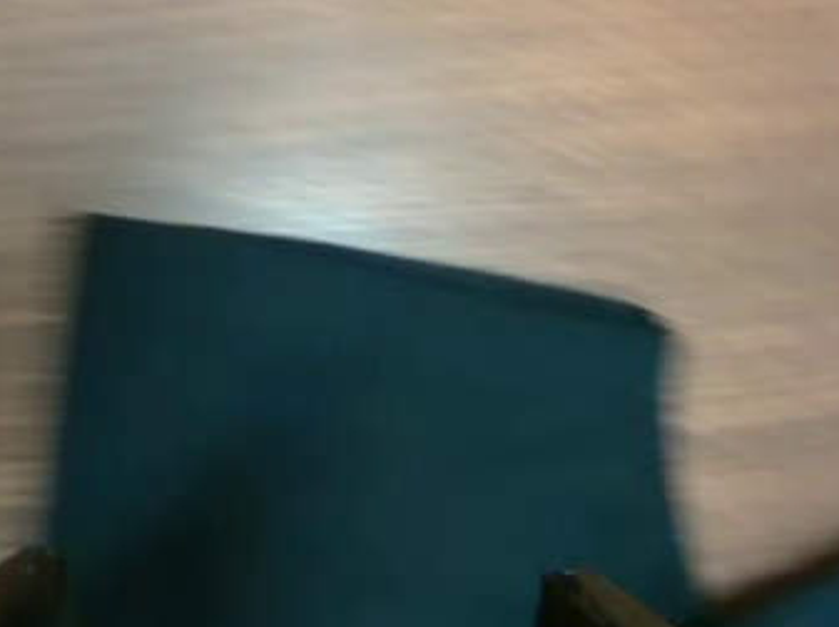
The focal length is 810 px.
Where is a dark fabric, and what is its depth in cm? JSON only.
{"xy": [364, 421], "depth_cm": 20.2}
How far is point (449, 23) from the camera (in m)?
0.214
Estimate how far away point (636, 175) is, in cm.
22.4
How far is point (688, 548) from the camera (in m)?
0.221
